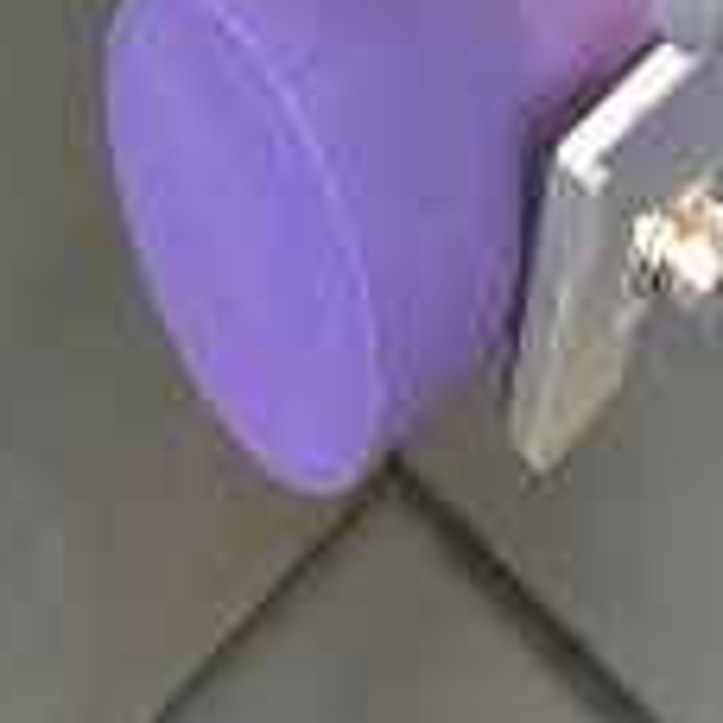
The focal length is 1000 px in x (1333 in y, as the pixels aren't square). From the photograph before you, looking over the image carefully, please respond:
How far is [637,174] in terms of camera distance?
0.115 m

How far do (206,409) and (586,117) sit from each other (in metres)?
0.172

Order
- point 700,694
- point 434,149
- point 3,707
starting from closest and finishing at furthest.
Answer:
point 434,149 < point 3,707 < point 700,694

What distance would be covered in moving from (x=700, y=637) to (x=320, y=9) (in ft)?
0.667

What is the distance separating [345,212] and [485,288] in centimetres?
2.3

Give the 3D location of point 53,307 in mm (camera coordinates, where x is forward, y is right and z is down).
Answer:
(256, -79, -10)

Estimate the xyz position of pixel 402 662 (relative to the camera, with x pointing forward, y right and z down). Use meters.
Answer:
(0.292, 0.012, 0.067)

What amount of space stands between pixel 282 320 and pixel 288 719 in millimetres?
174

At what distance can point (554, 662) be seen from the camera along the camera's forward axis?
294 millimetres

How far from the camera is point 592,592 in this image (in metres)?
0.286

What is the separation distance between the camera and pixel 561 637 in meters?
0.299

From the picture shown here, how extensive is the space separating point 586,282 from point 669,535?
0.175 m

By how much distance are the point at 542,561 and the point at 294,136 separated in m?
0.203

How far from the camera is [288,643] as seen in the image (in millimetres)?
293

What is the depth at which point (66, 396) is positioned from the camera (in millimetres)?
257

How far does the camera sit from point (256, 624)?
295 mm

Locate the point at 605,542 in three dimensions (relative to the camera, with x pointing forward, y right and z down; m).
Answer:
(0.285, 0.070, 0.039)

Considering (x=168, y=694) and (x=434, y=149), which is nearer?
(x=434, y=149)

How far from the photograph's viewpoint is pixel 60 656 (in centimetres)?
25.5

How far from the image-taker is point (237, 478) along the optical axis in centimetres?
28.6

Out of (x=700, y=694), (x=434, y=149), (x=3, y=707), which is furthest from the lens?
(x=700, y=694)

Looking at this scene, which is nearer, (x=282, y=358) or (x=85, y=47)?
(x=282, y=358)
